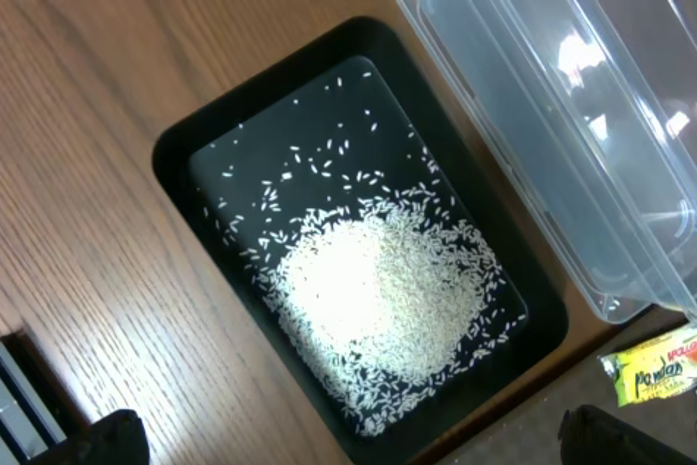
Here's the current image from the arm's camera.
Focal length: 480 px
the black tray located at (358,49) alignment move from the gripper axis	0.5 cm to the right; 6.1 cm up.
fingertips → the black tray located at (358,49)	32.0 cm.
